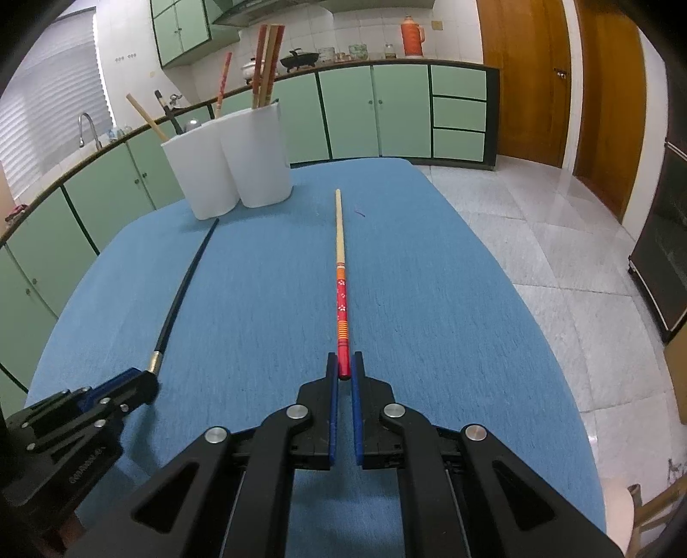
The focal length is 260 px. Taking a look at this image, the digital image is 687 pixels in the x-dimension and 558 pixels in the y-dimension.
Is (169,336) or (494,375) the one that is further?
(169,336)

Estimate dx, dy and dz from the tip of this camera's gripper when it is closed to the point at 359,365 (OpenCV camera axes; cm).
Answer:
(0.6, -0.4, -1.7)

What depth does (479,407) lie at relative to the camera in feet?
0.370

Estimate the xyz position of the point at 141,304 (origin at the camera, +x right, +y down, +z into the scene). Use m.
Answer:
(-0.205, 0.013, 0.210)

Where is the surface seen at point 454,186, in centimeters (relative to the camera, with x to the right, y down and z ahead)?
(67.3, -64.1, 140.4)

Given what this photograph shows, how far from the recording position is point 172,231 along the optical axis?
0.316 m

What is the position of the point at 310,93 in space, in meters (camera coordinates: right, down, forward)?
(-0.230, -1.374, 1.441)

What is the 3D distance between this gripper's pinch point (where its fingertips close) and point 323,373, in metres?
0.019

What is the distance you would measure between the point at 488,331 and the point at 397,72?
1803 millimetres

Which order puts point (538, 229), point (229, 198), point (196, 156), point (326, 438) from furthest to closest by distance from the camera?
point (538, 229) > point (229, 198) > point (196, 156) > point (326, 438)

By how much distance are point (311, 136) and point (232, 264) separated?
1855 millimetres

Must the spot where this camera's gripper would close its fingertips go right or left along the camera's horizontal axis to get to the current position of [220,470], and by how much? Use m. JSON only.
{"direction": "left", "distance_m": 0.033}

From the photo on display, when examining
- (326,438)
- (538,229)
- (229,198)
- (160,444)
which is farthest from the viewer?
(538,229)

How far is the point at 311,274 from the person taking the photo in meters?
0.201

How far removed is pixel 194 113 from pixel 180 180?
6.417 ft

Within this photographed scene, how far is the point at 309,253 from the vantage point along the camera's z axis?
0.221 metres

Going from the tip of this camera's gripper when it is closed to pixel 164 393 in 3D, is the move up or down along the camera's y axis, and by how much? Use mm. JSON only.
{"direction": "down", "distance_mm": 32}

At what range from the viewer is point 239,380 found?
143 millimetres

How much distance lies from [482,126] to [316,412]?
195.4cm

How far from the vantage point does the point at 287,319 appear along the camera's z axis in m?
0.172

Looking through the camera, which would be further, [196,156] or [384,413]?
[196,156]

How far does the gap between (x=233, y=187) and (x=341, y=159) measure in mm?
1733

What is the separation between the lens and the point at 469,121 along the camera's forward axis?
1344mm

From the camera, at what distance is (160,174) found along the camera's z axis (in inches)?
51.03

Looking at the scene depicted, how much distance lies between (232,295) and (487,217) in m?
1.289

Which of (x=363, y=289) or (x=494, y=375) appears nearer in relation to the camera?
(x=494, y=375)

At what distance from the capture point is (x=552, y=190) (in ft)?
4.409
